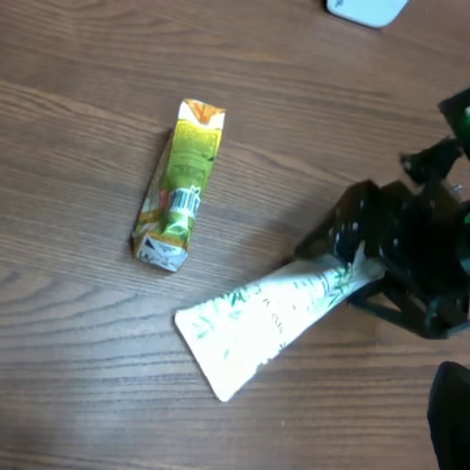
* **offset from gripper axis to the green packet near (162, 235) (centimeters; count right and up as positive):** [-2.7, -6.4]
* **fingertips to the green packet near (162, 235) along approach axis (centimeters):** 20.7
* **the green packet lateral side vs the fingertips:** left
